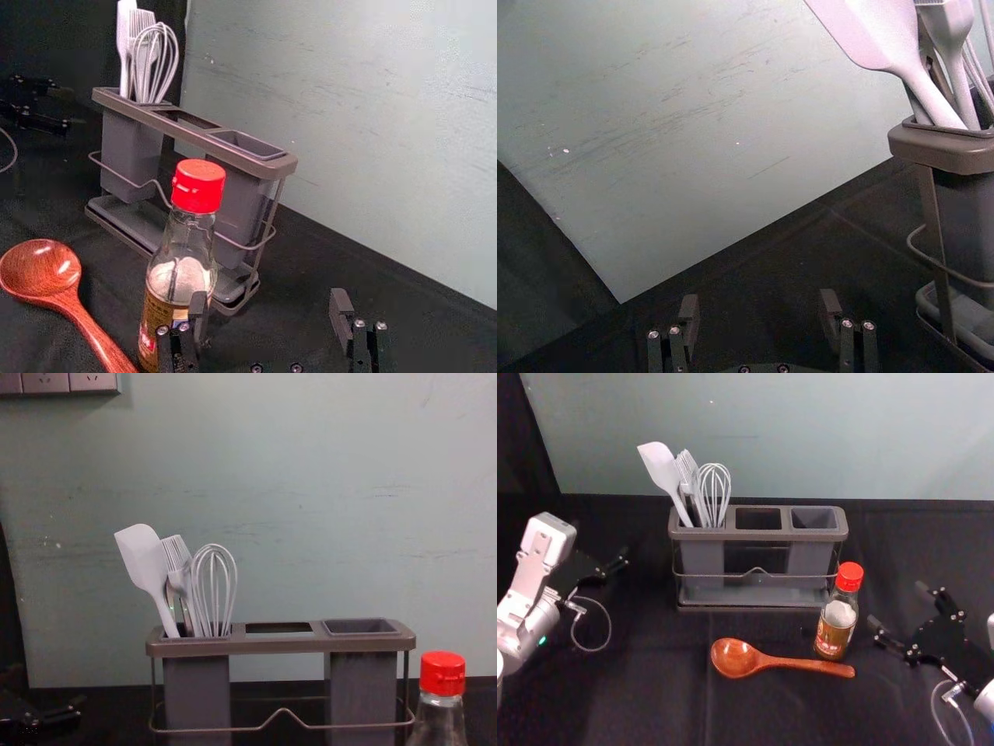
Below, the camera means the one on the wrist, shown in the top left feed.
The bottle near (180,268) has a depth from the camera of 0.184 m.
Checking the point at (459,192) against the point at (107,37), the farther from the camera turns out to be the point at (107,37).
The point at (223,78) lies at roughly 0.910 m from the camera.
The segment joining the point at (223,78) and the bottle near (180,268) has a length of 0.816 m.
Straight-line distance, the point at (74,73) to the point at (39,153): 0.419 m.
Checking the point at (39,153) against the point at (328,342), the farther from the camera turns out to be the point at (39,153).
